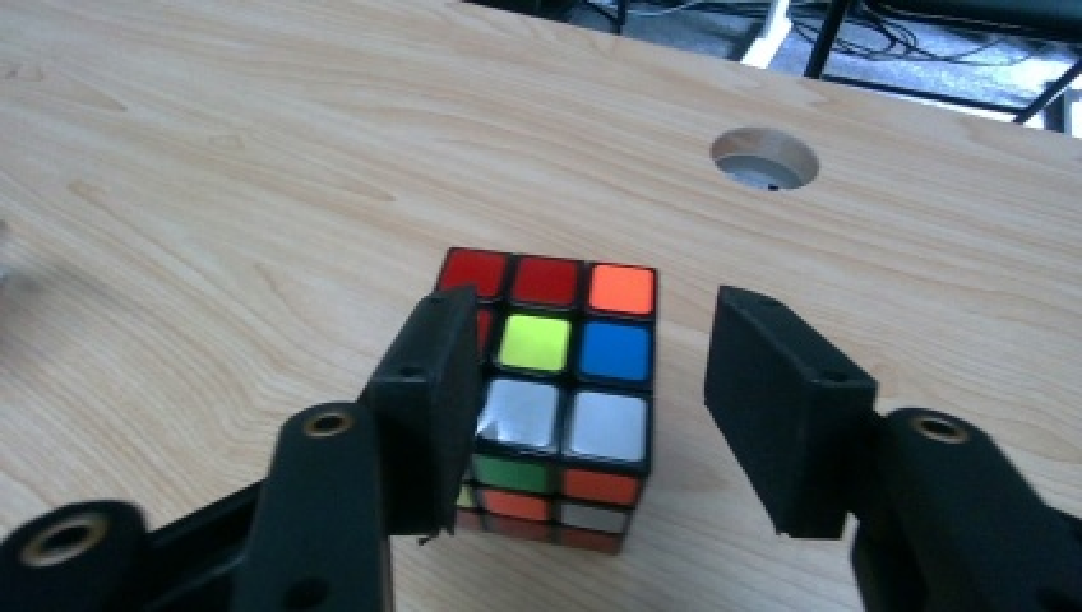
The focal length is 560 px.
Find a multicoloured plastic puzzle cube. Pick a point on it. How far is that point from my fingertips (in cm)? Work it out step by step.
Where the fingertips would meet: at (584, 337), depth ≈ 11.2 cm
Multicoloured plastic puzzle cube: at (557, 473), depth ≈ 11.5 cm
Forward = object depth - fingertip depth = 11.5 - 11.2 = 0.3 cm
Right of the fingertips ≈ -0.5 cm
Down from the fingertips ≈ 2.8 cm
Total distance = sqrt(forward^2 + right^2 + down^2) = sqrt(0.3^2 + (-0.5)^2 + 2.8^2) = 2.9 cm
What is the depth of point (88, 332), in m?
0.201
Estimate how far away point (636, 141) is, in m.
0.272
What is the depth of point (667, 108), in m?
0.290
